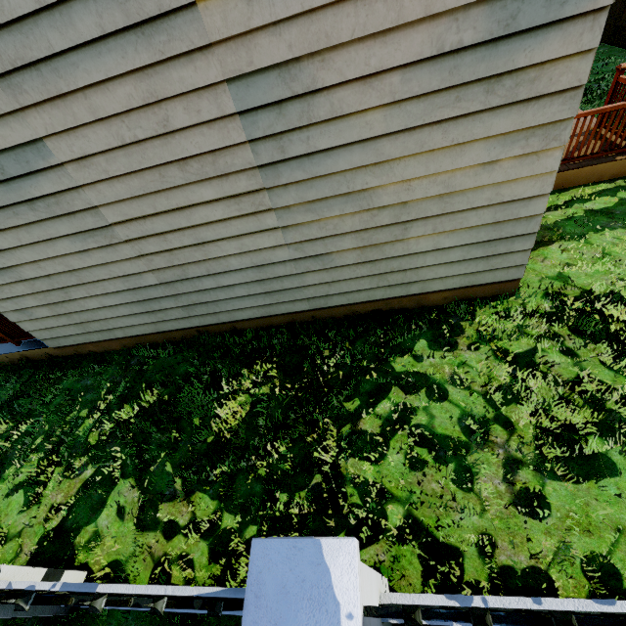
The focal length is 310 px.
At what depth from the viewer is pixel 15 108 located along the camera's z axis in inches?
115

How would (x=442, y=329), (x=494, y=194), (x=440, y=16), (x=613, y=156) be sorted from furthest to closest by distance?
1. (x=613, y=156)
2. (x=442, y=329)
3. (x=494, y=194)
4. (x=440, y=16)

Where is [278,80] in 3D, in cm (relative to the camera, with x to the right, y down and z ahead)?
(-30, -202, 272)

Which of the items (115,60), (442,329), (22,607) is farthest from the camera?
(442,329)

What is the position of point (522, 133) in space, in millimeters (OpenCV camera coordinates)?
(1995, -1707, 2977)

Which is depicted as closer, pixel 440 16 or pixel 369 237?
pixel 440 16

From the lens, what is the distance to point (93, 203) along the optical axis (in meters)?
3.63

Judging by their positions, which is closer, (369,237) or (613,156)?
(369,237)

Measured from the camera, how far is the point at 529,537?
2.77 metres

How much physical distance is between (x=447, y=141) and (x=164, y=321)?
470cm

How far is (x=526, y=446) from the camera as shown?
3279 mm

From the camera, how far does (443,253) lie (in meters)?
4.03

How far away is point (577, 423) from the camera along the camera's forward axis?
3309 millimetres

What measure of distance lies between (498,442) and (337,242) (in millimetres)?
2894

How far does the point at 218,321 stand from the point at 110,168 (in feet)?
8.34

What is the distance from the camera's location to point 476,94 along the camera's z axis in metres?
2.75

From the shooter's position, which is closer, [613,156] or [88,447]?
[88,447]

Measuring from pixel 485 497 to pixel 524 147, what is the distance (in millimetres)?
3453

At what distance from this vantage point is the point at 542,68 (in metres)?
2.61

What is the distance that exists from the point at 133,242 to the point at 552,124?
4747 millimetres

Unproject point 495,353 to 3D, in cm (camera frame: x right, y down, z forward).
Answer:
(235, 52, 404)

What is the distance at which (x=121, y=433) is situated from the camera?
461cm

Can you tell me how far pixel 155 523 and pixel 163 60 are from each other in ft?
15.6
